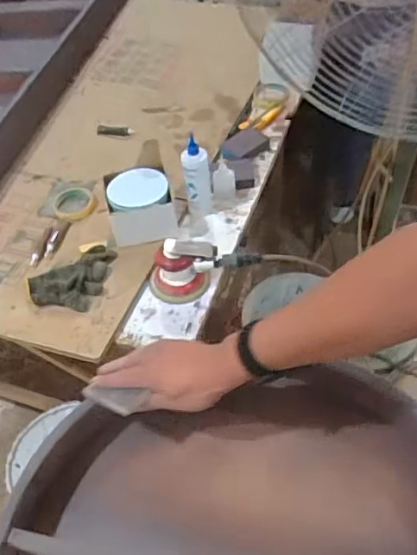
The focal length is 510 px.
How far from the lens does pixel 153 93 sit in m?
1.512

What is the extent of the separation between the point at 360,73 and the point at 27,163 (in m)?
0.939

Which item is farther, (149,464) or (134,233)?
(134,233)

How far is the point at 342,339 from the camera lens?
52.6 centimetres

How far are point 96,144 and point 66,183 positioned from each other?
6.17 inches

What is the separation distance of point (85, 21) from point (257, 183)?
983 millimetres

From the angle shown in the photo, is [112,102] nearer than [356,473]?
No

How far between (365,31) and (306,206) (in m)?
0.760

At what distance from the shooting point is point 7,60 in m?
1.729

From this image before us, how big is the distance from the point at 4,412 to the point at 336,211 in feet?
4.669

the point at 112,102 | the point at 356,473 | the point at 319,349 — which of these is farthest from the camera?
the point at 112,102

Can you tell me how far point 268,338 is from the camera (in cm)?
55.7

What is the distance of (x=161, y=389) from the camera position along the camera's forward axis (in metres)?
0.611

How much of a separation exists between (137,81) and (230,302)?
72.4 cm

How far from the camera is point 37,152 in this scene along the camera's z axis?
4.383 feet

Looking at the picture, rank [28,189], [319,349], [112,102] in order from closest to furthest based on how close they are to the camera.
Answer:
[319,349], [28,189], [112,102]

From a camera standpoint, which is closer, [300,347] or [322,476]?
[300,347]

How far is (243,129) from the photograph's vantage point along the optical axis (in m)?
1.349

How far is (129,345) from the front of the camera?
3.137 feet

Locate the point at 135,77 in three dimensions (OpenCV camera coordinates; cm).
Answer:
(-20.4, -54.4, 157.9)

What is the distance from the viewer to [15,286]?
106.3 centimetres

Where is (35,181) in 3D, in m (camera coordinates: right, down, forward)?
(-0.406, -0.216, 1.283)

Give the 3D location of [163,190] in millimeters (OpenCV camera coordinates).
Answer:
(-89, -165, 1077)
